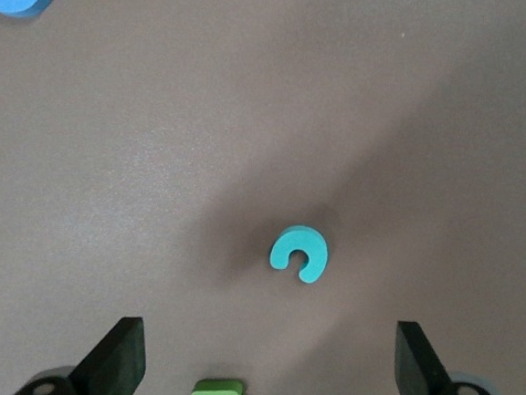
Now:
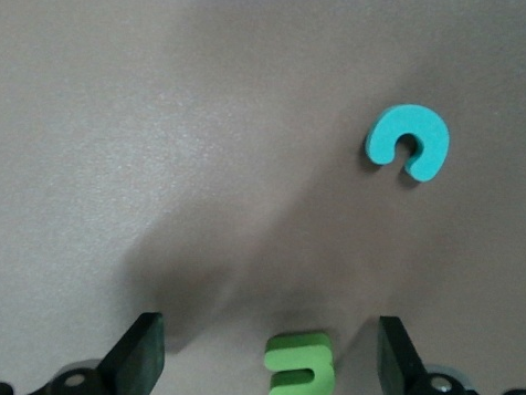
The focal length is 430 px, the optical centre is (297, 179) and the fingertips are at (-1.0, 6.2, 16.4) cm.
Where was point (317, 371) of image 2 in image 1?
out of view
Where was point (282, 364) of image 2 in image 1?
out of view
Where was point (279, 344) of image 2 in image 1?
[202, 386]
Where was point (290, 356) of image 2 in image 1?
out of view
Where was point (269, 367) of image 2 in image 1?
out of view
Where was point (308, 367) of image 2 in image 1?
out of view
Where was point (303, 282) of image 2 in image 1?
[223, 343]
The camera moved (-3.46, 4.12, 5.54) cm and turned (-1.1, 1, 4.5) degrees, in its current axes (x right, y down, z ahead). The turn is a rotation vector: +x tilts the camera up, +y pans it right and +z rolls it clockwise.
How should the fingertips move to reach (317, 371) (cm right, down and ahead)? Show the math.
Same point in image 1: out of view, so can't triangulate
Estimated depth ≈ 14.9 cm
Right of the camera = (x - centre x) × depth / focal length = (317 - 297) × 14.9 / 430 = 0.7 cm
Down from the camera = (y - centre y) × depth / focal length = (371 - 179) × 14.9 / 430 = 6.7 cm
Offset = (right, down, depth) - fingertips = (0.7, 6.7, 14.9) - (-1.0, 6.2, 16.4) = (1.7, 0.5, -1.5) cm
Would closing now pinch that exact spot? yes
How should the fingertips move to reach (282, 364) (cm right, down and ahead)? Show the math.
Same point in image 1: out of view, so can't triangulate
Estimated depth ≈ 14.8 cm
Right of the camera = (x - centre x) × depth / focal length = (282 - 297) × 14.8 / 430 = -0.5 cm
Down from the camera = (y - centre y) × depth / focal length = (364 - 179) × 14.8 / 430 = 6.4 cm
Offset = (right, down, depth) - fingertips = (-0.5, 6.4, 14.8) - (-1.0, 6.2, 16.4) = (0.5, 0.2, -1.6) cm
Would closing now pinch that exact spot? yes
